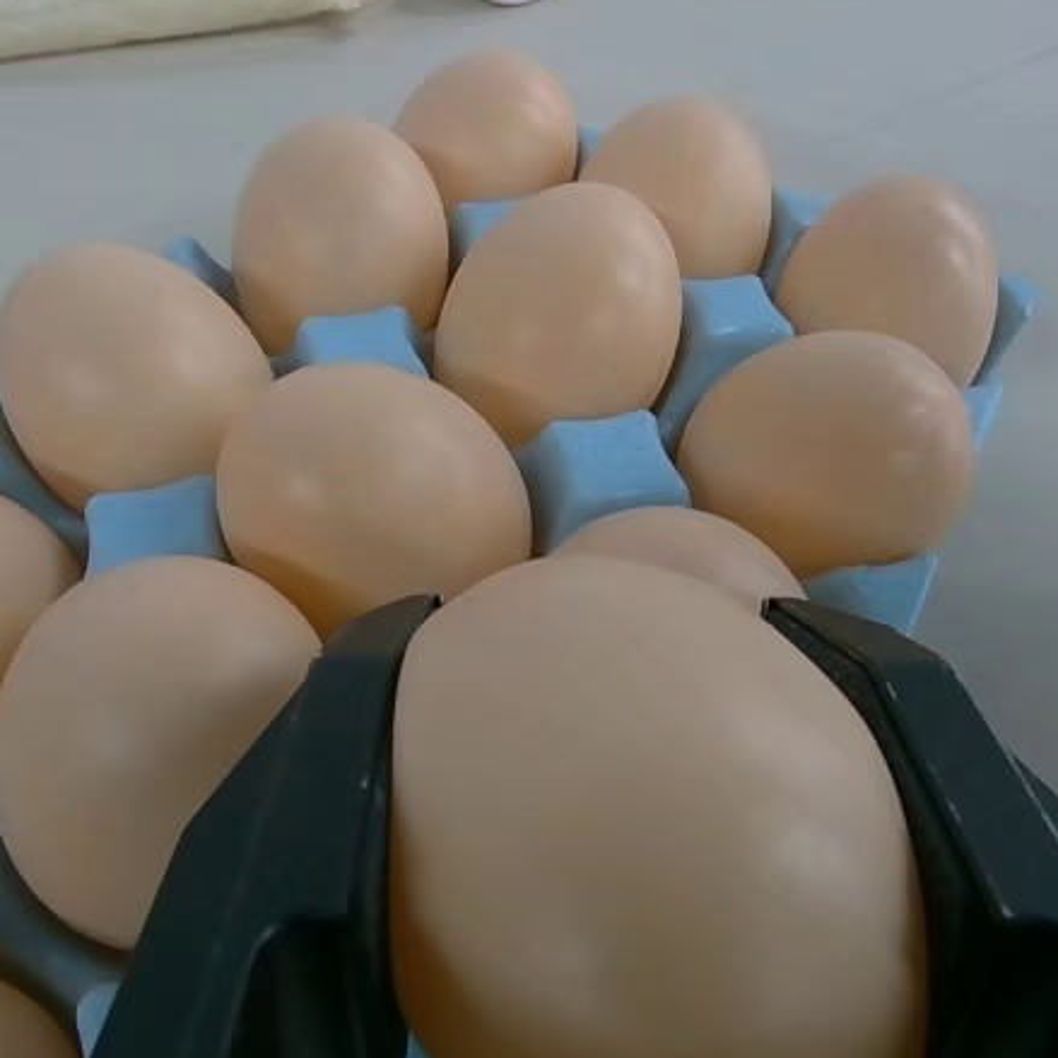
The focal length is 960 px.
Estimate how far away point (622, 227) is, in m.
0.15
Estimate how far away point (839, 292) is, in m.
0.17
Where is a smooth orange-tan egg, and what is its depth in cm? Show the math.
Location: (832, 444)
Opposite edges: (728, 374), (950, 524)
Size in pixels = √((950 - 728)² + (524 - 374)²) = 268 px
Physical size ≈ 4.0 cm
Distance from the camera = focal length × physical size / size in pixels = 960 × 4.0 / 268 = 14.3 cm
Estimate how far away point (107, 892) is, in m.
0.10
